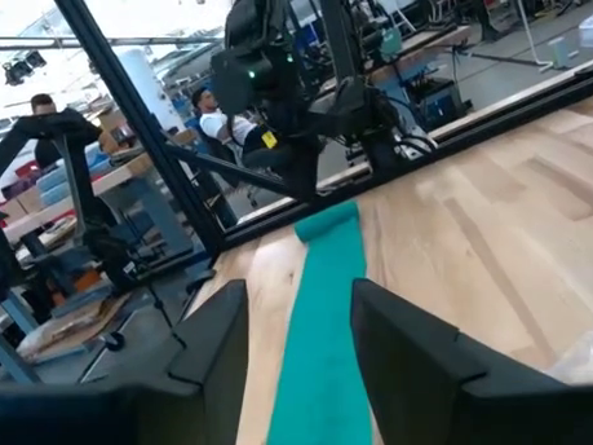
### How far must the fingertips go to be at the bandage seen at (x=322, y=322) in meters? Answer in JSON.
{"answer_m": 0.353}

